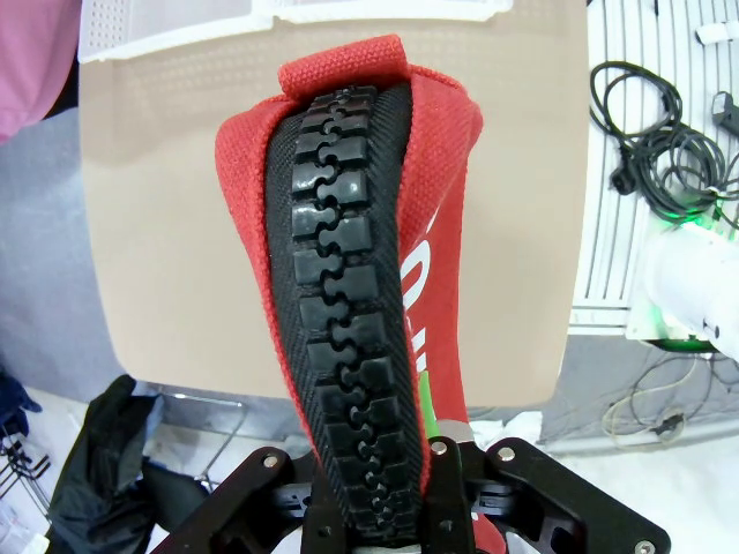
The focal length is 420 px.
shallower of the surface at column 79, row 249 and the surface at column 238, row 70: surface at column 238, row 70
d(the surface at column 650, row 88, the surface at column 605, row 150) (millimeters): 127
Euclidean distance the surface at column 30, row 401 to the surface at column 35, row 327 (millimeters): 667
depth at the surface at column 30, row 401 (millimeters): 1948
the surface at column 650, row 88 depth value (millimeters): 452
